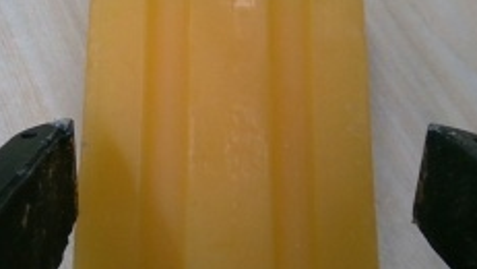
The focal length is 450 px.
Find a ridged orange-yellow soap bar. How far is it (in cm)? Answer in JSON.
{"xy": [228, 261], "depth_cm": 10.6}
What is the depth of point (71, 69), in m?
0.143
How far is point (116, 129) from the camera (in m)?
0.111
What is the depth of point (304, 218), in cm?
10.7
